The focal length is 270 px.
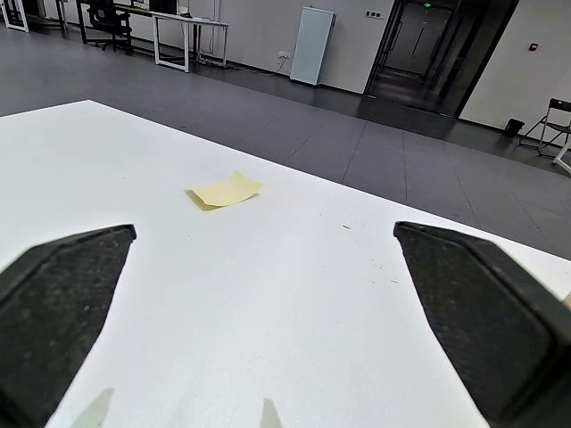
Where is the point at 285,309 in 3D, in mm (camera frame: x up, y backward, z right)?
(-71, -221, 3)

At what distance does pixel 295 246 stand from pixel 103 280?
8.75 inches

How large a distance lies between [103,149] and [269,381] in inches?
15.57

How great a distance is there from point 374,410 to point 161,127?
52.7 centimetres

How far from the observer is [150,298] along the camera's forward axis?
0.680ft

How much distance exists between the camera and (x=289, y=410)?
0.16 m

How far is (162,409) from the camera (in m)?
0.15

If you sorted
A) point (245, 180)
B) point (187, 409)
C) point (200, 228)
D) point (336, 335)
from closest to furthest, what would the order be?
point (187, 409), point (336, 335), point (200, 228), point (245, 180)

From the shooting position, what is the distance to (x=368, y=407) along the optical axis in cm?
17.1

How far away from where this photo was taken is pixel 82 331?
72 millimetres

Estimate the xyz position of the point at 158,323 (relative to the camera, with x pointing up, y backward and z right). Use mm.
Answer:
(-71, -192, -87)

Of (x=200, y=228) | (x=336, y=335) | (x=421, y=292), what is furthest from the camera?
(x=200, y=228)

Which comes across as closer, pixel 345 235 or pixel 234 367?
pixel 234 367

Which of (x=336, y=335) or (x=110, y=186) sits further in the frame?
(x=110, y=186)

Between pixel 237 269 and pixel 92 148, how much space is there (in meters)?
0.31

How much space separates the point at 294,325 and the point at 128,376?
11.3 centimetres

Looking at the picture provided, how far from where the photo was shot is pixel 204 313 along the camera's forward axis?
0.672 ft

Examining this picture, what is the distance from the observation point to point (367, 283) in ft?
0.87

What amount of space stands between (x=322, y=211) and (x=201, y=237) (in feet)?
0.54

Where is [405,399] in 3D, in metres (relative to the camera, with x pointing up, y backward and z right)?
(-0.117, -0.179, 0.083)

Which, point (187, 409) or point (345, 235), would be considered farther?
point (345, 235)

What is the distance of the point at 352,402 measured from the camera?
0.566 ft

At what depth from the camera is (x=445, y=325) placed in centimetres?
7.2
